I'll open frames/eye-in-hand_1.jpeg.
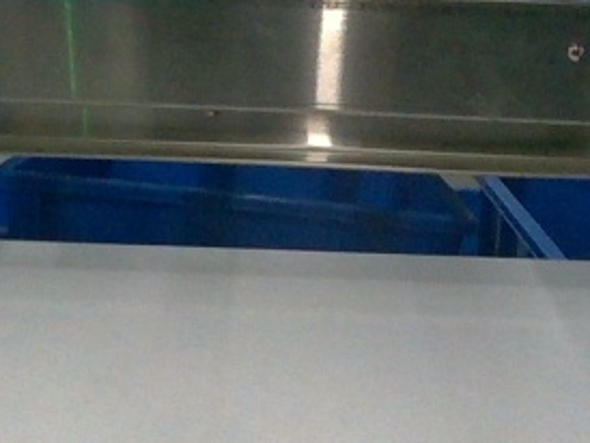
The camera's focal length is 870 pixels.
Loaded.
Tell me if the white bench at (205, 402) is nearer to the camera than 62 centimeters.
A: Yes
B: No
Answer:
A
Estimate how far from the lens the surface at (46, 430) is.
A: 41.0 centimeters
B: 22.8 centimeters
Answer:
A
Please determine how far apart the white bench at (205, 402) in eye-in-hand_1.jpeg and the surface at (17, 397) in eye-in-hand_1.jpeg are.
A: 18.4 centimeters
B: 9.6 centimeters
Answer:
B
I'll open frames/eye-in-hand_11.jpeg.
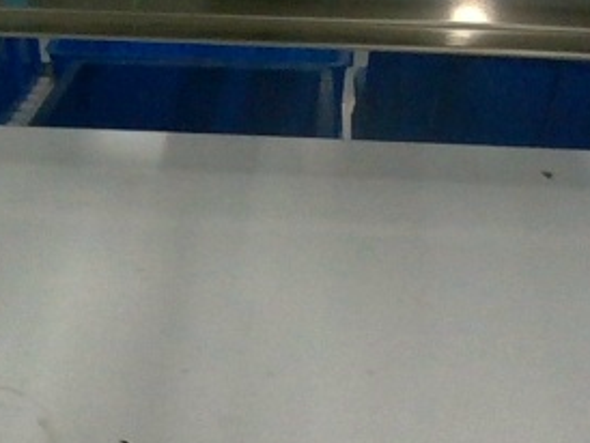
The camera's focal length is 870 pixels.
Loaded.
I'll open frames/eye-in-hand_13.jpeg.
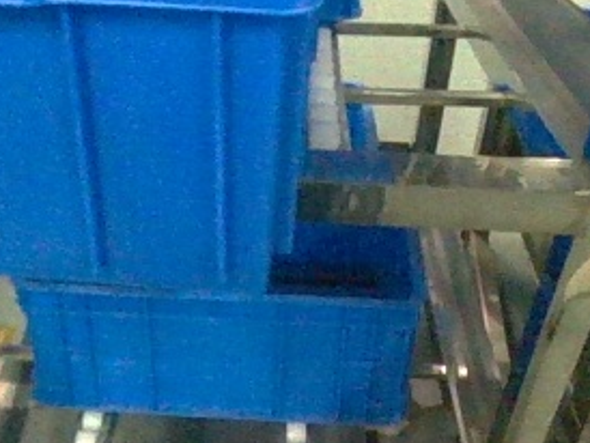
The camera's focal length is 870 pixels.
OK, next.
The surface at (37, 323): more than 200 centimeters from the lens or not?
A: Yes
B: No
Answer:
B
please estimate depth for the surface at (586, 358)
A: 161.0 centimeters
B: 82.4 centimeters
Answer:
B
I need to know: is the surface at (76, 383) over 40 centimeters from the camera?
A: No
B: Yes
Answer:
B
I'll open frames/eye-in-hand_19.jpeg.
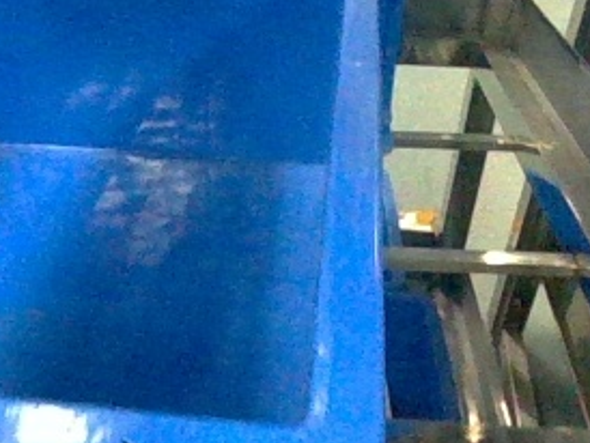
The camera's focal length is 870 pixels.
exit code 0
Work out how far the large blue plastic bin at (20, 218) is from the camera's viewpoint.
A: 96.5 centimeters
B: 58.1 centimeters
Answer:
B
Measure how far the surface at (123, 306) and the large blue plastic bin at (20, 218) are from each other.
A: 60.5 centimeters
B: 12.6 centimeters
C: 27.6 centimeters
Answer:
B
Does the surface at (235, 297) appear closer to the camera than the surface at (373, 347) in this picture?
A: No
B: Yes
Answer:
A
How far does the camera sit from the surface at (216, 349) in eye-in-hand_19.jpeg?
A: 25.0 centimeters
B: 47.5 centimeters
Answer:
B
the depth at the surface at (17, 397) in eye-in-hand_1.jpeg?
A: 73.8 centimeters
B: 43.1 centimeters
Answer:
B
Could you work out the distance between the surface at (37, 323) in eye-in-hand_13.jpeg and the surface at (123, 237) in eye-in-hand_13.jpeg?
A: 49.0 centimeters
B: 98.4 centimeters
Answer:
A
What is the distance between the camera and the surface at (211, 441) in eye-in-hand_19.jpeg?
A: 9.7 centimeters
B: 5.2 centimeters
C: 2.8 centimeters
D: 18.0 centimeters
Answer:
D
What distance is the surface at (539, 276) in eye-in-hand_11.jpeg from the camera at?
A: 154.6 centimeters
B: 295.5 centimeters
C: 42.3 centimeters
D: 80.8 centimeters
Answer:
C
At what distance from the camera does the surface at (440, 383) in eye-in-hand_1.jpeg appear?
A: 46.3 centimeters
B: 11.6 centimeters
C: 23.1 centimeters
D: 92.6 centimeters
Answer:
A
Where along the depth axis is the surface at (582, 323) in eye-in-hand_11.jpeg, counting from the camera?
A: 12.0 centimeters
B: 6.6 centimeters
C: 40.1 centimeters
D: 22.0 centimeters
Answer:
C
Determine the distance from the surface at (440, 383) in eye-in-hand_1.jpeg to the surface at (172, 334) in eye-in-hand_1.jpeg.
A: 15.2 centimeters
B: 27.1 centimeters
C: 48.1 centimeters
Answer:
A
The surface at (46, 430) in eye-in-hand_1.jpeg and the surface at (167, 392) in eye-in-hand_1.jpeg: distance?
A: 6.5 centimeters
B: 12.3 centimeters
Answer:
A
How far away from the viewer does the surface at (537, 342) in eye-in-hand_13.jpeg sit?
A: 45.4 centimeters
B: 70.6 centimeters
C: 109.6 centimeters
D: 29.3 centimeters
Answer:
B
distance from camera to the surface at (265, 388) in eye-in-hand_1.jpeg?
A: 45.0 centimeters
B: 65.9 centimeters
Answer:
A
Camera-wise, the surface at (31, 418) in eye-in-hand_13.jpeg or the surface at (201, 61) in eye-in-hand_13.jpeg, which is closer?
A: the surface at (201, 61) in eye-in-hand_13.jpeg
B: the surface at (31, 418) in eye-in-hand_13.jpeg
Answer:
A
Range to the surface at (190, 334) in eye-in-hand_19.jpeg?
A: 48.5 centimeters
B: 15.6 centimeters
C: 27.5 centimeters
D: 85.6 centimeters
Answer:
A
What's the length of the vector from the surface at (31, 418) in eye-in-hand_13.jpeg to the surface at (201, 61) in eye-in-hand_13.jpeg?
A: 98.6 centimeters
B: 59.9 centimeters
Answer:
A
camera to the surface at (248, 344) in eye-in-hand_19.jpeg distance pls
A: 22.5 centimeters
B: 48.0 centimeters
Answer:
B
